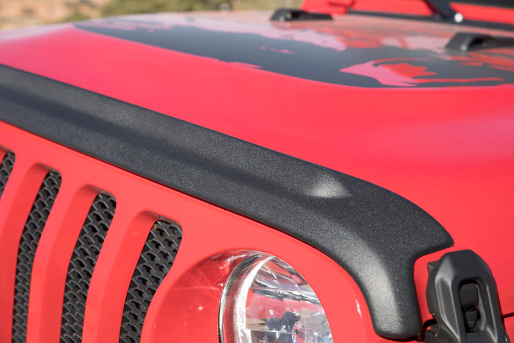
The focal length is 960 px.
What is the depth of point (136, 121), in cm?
115.9
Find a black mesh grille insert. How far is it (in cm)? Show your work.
Position in the image: (30, 251)
Edge pixels: (12, 340), (51, 172)
Size in the image = √((51 − 12)² + (340 − 172)²) = 172 px
Real size ≈ 23.0 cm
Distance = focal length × real size ÷ size in the image = 960 × 23.0 ÷ 172 = 128.4 cm
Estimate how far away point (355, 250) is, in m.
0.948
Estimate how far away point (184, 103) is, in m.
1.180
